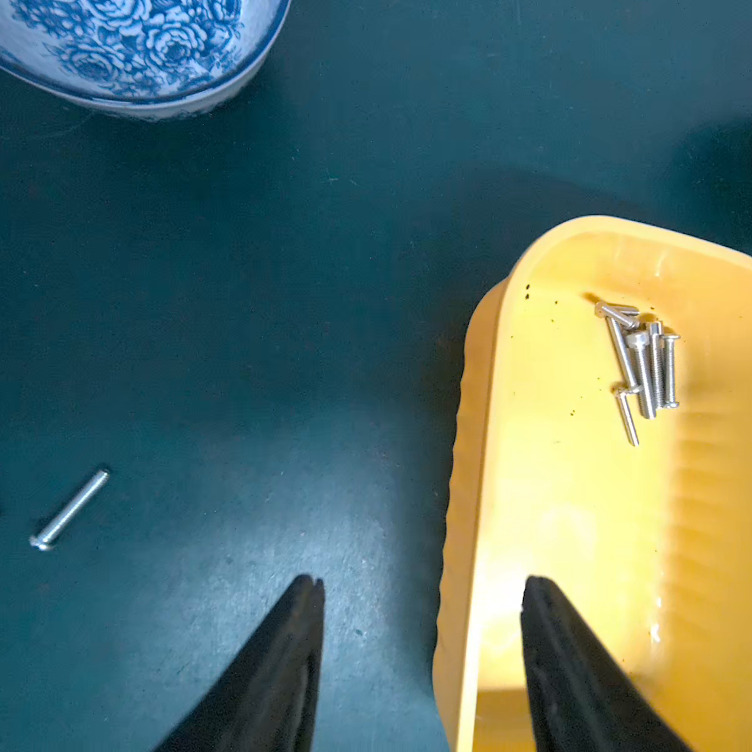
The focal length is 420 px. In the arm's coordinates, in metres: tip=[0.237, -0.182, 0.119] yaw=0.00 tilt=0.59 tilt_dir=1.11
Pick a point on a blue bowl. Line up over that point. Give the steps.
Blue bowl: pixel (135, 58)
Where the gripper would land: (359, 492)
Gap right in the picture ≈ -0.084 m
Gap up in the picture ≈ 0.154 m
Picture right, in the arm's axes = (cos(yaw), sin(yaw)) = (cos(0.00), sin(0.00)) = (1.000, 0.000)
Picture up, in the arm's axes = (-sin(yaw), cos(yaw)) = (0.000, 1.000)
Move = gap right * picture right + gap up * picture up = -0.084 * (1.000, 0.000) + 0.154 * (0.000, 1.000) = (-0.084, 0.154) m
Goal = tip + move = (0.237, -0.182) + (-0.084, 0.154) = (0.153, -0.028) m
Length of the move = sqrt((-0.084)^2 + 0.154^2) = 0.175 m
Lined up to begin with (within 0.02 m)? 0.175 >= 0.02, so no
